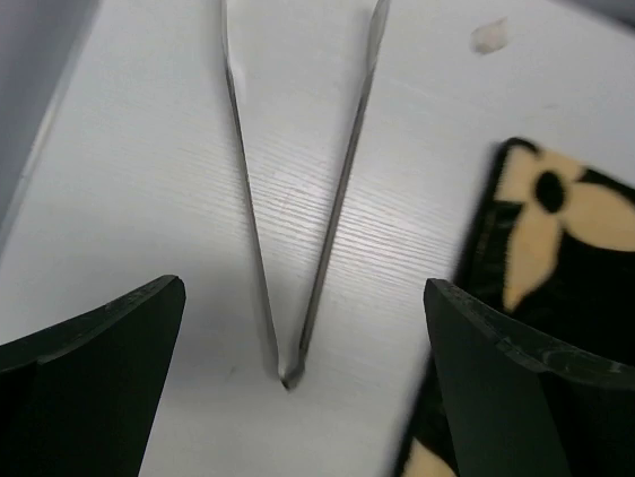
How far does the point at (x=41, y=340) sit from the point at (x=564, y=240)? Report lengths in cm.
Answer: 32 cm
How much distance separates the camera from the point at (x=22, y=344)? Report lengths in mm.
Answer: 89 mm
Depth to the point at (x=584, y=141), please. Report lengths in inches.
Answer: 13 in
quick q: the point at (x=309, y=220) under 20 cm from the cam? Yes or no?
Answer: No
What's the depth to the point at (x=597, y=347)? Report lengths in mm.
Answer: 313 mm
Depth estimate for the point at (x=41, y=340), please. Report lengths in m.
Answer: 0.09 m
